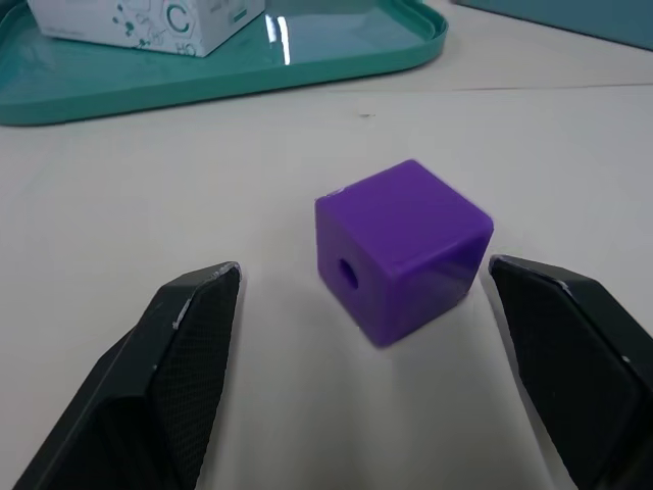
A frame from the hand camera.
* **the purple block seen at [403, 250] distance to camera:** 8 cm
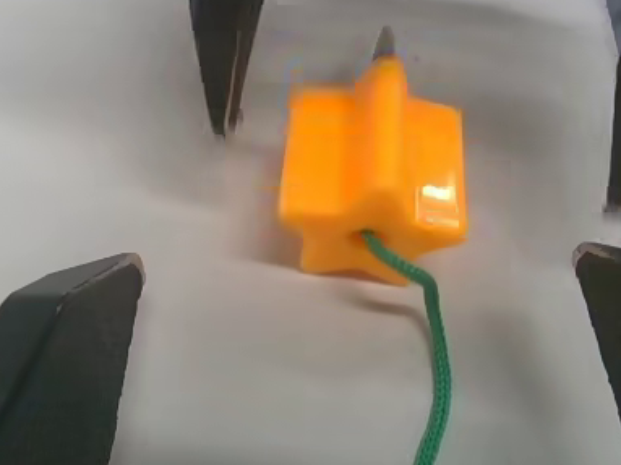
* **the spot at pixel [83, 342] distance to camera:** 8 cm
